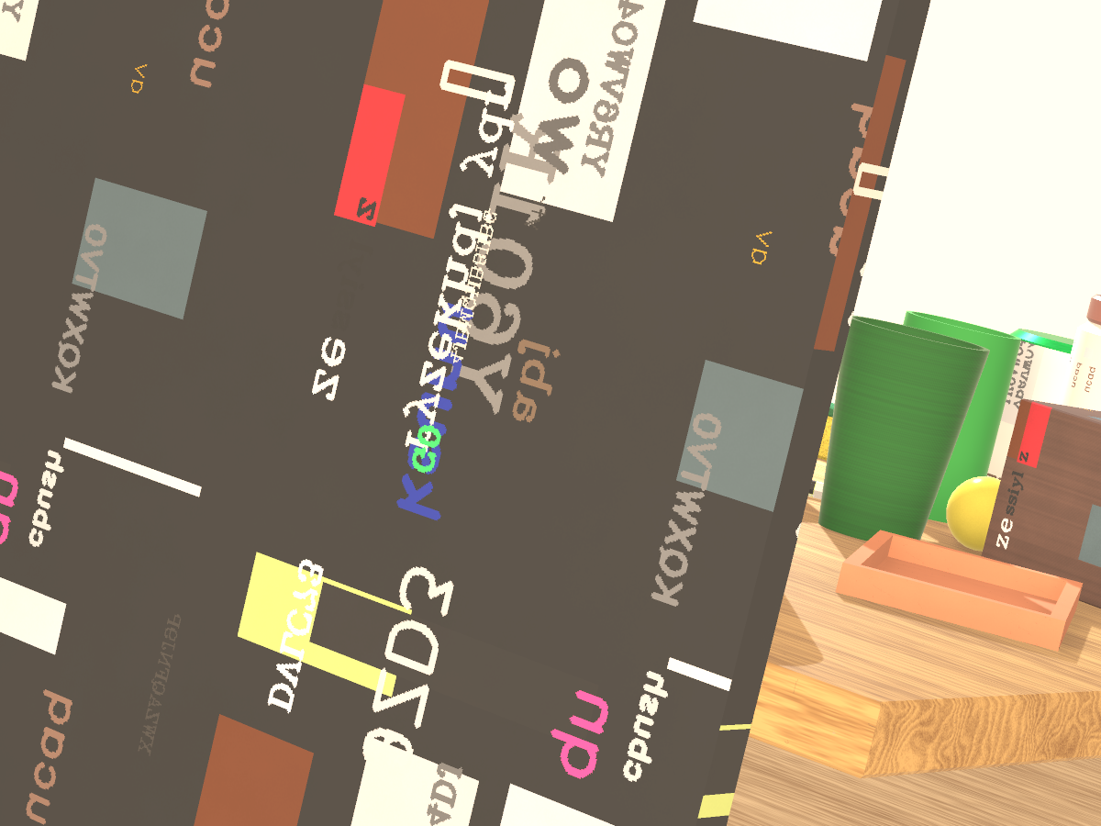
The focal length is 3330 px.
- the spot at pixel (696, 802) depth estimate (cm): 114
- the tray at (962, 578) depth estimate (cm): 162
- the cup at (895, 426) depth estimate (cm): 169
